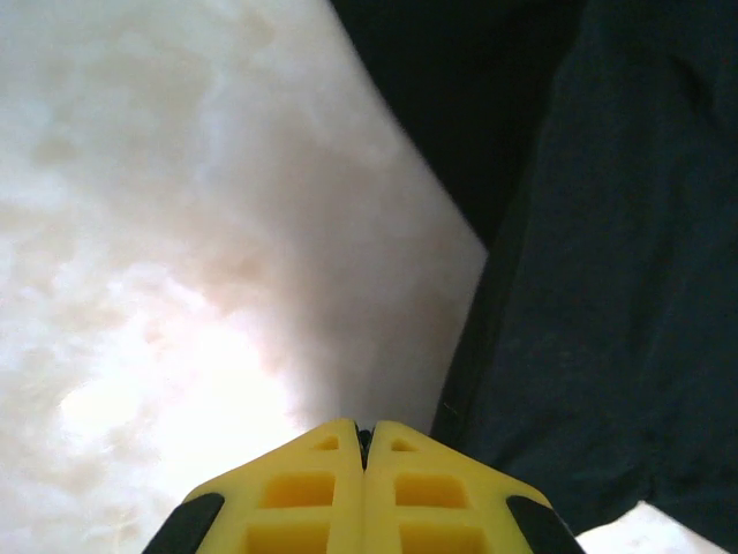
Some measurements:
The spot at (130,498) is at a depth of 166mm.
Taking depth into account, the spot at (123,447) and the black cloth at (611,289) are 206mm apart.
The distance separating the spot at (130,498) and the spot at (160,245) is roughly 94mm.
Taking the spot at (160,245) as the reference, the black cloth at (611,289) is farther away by 39mm.
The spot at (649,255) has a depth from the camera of 197mm.
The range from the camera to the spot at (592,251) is 191mm.
